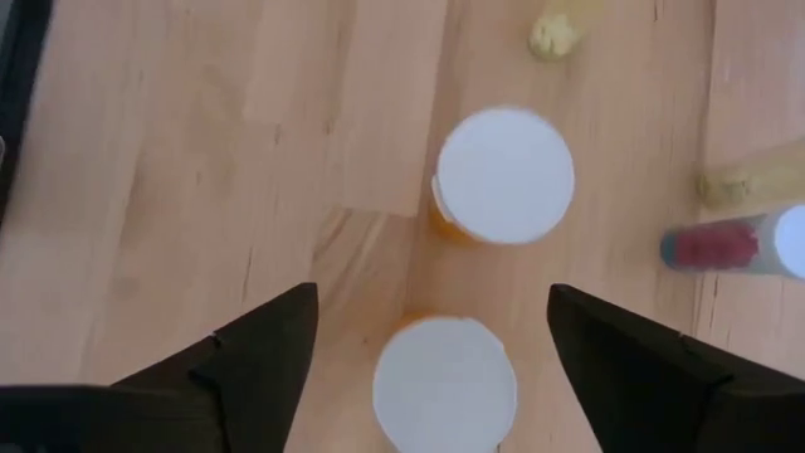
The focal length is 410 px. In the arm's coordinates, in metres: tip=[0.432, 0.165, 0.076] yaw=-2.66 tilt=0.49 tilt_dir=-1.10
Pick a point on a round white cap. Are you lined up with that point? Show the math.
Round white cap: at (445, 381)
Where the gripper would land: (420, 292)
Offset right in the picture ≈ 0.004 m
Offset up in the picture ≈ -0.027 m
Picture right, in the arm's axes = (cos(yaw), sin(yaw)) = (cos(-2.66), sin(-2.66)) = (-0.886, -0.463)
Picture up, in the arm's axes = (-sin(yaw), cos(yaw)) = (0.463, -0.886)
Move = offset right * picture right + offset up * picture up = 0.004 * (-0.886, -0.463) + (-0.027) * (0.463, -0.886) = (-0.016, 0.022) m
New position = tip + move = (0.432, 0.165) + (-0.016, 0.022) = (0.416, 0.187) m
Length of the move = sqrt((-0.016)^2 + 0.022^2) = 0.027 m
Lined up (within 0.02 m)? 0.027 >= 0.02, so no
